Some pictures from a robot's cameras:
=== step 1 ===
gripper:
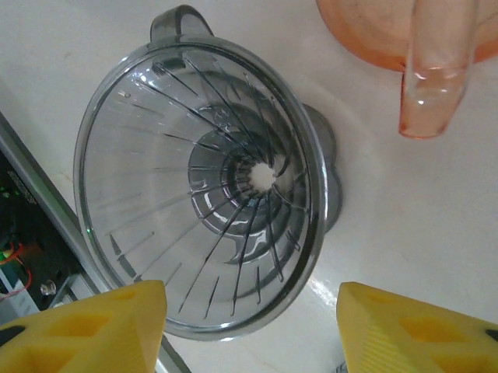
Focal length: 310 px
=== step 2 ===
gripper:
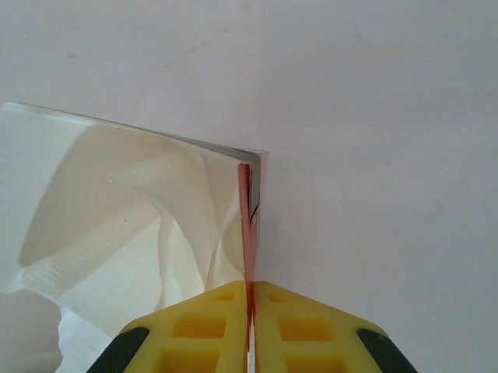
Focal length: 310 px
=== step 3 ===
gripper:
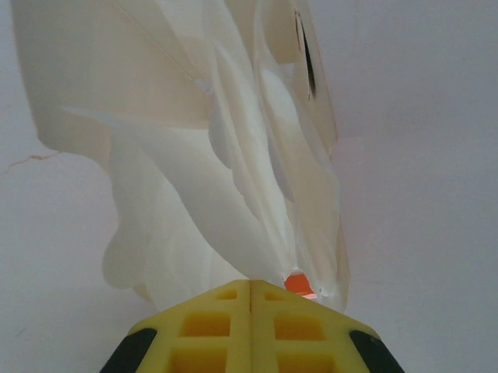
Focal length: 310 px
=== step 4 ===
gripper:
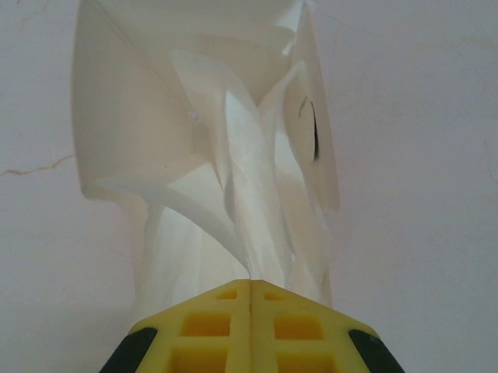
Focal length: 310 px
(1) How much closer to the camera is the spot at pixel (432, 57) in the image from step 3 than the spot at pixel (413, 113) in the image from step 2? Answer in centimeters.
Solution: 6.9cm.
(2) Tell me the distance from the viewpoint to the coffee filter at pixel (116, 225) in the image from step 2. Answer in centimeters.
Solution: Approx. 24.2cm.
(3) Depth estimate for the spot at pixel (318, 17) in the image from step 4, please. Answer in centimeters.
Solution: Approx. 20.2cm.
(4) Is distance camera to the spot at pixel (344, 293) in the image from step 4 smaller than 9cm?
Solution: No.
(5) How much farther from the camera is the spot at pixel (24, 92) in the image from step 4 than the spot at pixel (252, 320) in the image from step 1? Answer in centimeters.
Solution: 8.1cm.
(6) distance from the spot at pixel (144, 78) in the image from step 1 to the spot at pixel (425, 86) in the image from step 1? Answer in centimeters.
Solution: Approx. 9.4cm.
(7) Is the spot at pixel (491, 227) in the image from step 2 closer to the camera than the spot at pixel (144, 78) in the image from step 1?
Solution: No.
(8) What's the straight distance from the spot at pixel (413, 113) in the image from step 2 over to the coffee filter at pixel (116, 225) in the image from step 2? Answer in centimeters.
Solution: Approx. 25.5cm.
